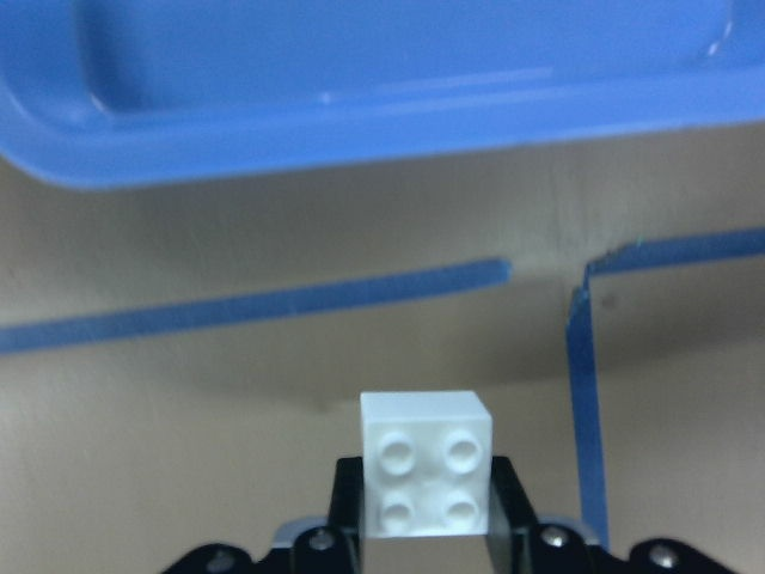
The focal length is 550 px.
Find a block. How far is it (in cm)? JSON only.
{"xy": [426, 439], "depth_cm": 13.8}
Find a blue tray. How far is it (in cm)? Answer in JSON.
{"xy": [126, 92], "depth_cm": 19.8}
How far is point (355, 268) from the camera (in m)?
0.204
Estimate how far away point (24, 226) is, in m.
0.204
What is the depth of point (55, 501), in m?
0.218
